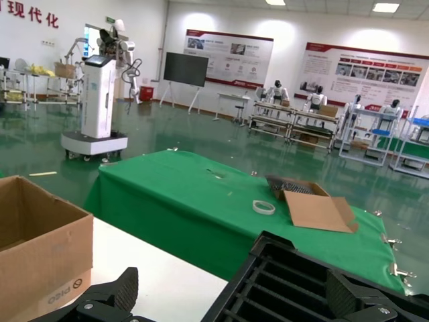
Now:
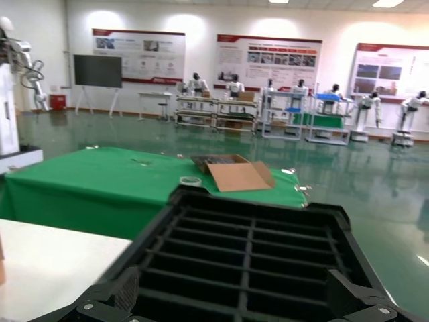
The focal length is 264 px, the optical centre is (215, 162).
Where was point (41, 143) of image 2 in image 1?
[128, 131]
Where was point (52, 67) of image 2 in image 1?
[147, 62]
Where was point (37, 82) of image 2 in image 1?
[134, 77]
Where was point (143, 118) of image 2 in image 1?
[219, 118]
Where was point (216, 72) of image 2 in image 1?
[299, 81]
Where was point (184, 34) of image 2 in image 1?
[273, 40]
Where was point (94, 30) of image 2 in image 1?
[188, 31]
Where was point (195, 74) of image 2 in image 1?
[277, 81]
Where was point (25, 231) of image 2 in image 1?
[110, 234]
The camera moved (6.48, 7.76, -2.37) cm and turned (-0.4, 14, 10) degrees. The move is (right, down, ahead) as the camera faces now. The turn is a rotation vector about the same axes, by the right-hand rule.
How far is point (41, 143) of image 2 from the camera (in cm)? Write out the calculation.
In image 1: (128, 131)
Lens distortion: small
Corrected for the turn = (128, 131) rotated by (0.4, -14, -10) degrees = (44, 149)
Shift in y = 149 - 143 = 6 px, too small to triangulate
Depth by eye ~ 425.1 cm
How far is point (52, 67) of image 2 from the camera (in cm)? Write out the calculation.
In image 1: (147, 62)
Lens distortion: small
Corrected for the turn = (147, 62) rotated by (0.4, -14, -10) degrees = (53, 70)
Shift in y = 70 - 67 = 3 px, too small to triangulate
Depth by eye ~ 692.1 cm
